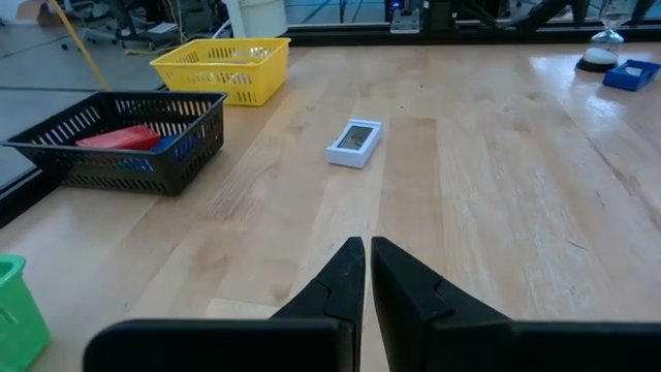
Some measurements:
camera depth of point <440, 299> - 0.065 meters.
camera depth of the small display at pixel <354, 144> - 0.313 meters.
camera depth of point <334, 83> - 0.471 meters.
camera depth of point <154, 63> - 0.412 meters.
